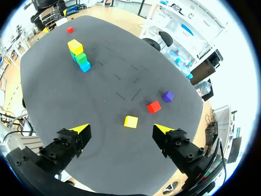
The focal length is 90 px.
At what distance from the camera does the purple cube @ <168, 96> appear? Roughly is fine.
282 mm

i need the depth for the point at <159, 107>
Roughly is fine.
260 mm

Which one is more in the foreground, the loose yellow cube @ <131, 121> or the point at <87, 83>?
The loose yellow cube @ <131, 121>

